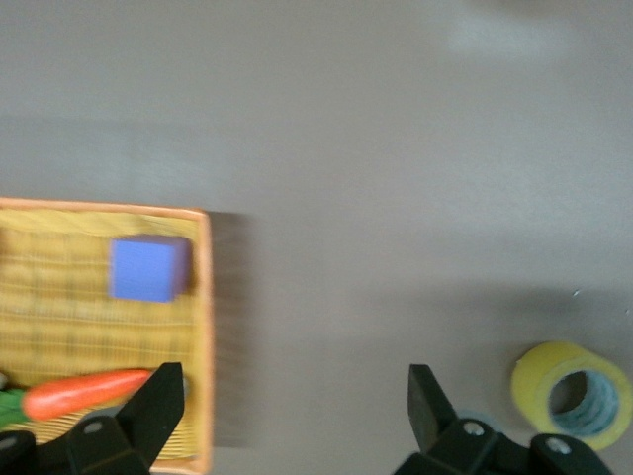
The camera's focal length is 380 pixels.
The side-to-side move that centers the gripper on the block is 16.0 cm left.
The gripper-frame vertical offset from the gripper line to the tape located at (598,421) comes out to 15.9 cm down.
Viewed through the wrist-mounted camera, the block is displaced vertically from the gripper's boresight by 1.8 cm up.
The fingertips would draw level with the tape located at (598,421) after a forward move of 24.6 cm.
